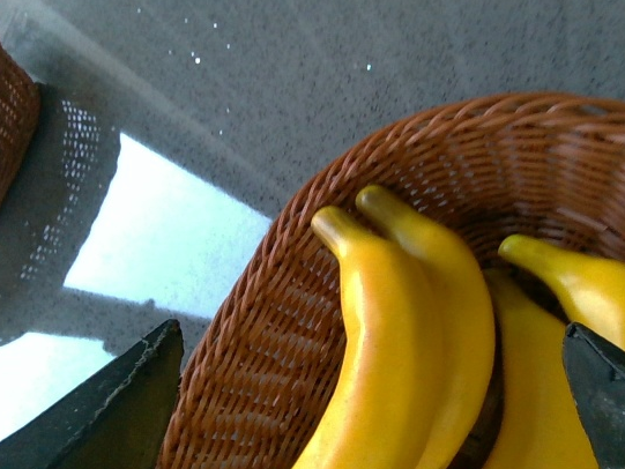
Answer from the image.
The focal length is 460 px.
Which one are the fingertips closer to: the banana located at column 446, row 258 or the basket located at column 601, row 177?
banana
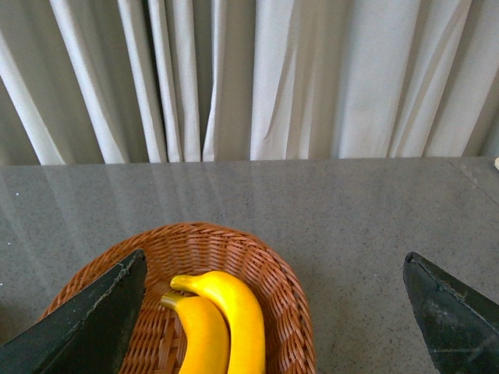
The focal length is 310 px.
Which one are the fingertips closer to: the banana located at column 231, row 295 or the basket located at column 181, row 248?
banana
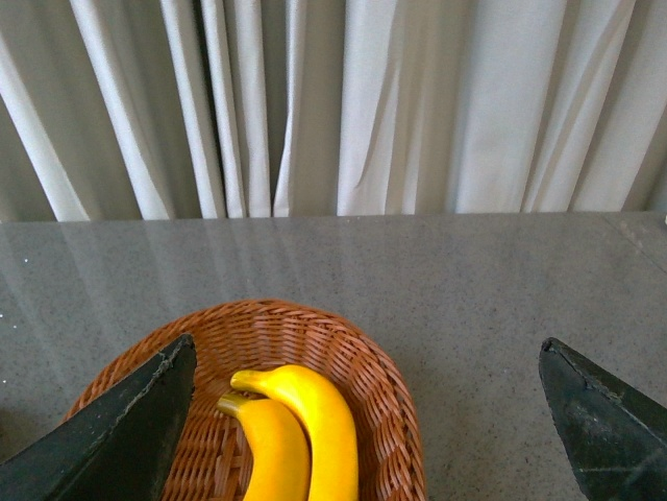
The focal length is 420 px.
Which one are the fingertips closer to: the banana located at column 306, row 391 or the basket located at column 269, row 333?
banana
